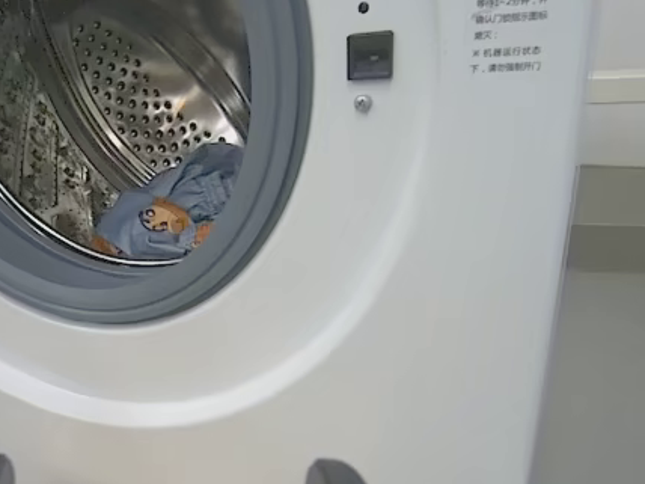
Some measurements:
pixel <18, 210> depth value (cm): 54.9
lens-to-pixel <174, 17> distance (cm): 70.4
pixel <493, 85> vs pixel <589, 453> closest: pixel <493, 85>
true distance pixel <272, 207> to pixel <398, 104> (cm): 8.5
